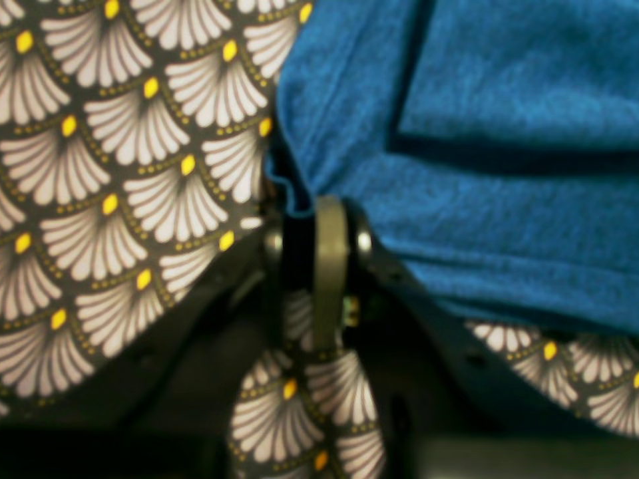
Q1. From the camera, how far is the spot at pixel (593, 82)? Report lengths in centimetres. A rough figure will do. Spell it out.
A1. Thirteen centimetres.

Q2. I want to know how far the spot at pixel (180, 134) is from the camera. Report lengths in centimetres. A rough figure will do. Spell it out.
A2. Twelve centimetres.

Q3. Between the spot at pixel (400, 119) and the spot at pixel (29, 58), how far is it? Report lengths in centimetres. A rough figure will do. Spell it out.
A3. Twelve centimetres.

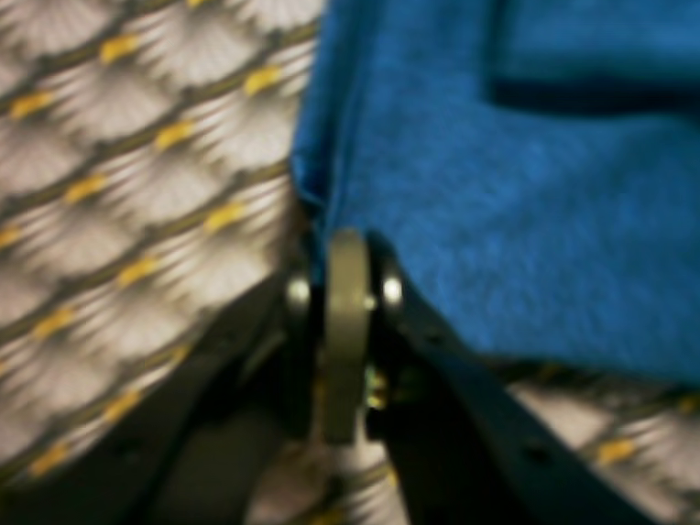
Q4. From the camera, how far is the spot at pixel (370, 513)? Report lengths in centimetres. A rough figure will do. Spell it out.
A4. Fourteen centimetres.

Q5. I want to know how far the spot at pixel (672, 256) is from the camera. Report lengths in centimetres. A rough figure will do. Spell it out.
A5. Fourteen centimetres.

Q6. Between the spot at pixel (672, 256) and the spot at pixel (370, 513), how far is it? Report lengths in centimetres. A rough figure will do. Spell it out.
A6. Eleven centimetres.

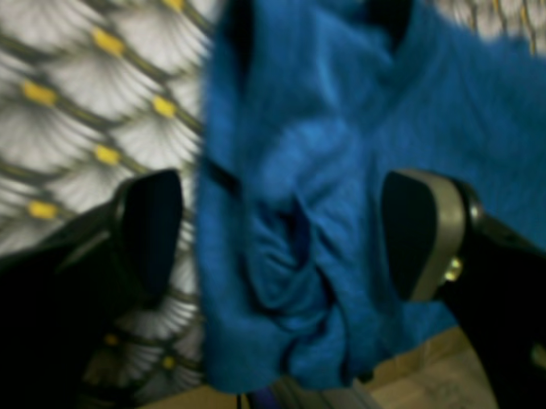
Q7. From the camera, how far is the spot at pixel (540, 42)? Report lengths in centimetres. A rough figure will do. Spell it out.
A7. Twenty-two centimetres.

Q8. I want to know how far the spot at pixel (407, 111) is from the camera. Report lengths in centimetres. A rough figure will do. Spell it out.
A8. Seventeen centimetres.

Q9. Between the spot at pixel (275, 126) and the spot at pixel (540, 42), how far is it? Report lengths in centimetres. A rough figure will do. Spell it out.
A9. Twenty-three centimetres.

